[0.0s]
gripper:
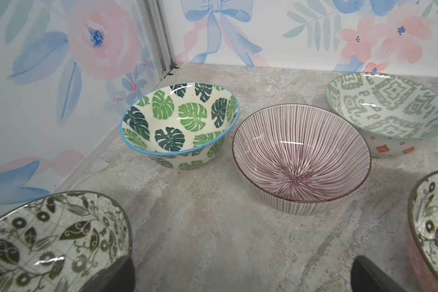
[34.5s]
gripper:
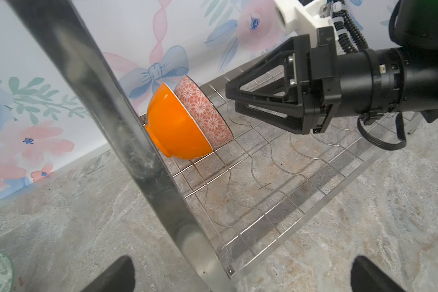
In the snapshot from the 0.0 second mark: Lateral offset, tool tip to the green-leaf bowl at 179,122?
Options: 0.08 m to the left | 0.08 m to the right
0.08 m to the left
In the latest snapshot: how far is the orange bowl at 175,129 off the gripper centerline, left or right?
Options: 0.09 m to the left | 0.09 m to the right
0.09 m to the left
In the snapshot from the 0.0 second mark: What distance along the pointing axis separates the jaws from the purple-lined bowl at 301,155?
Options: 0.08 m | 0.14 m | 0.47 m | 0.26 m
0.14 m
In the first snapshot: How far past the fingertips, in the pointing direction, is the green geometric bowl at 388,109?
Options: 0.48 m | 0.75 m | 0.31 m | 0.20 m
0.20 m
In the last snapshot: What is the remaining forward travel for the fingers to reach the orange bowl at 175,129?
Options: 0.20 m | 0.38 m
0.20 m
